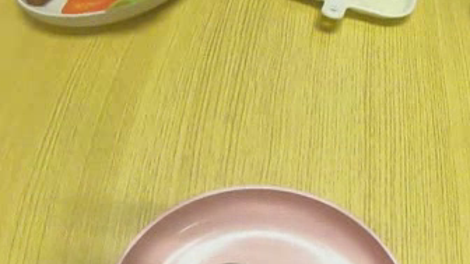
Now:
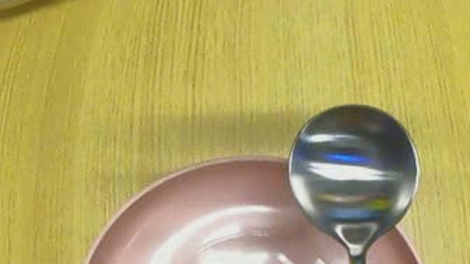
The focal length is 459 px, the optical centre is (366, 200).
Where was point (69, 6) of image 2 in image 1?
[131, 38]
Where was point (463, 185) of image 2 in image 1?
[447, 238]
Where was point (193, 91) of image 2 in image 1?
[232, 131]
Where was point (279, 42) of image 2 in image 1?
[308, 102]
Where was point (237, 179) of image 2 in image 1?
[262, 206]
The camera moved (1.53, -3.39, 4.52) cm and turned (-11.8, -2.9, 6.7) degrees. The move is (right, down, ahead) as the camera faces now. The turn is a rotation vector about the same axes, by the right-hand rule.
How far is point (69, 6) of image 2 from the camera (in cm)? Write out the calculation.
In image 1: (131, 38)
Lens distortion: too large to triangulate
Depth by eye ~ 25.6 cm
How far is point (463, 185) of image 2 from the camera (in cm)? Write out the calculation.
In image 1: (447, 238)
Lens distortion: too large to triangulate
Depth by eye ~ 28.6 cm
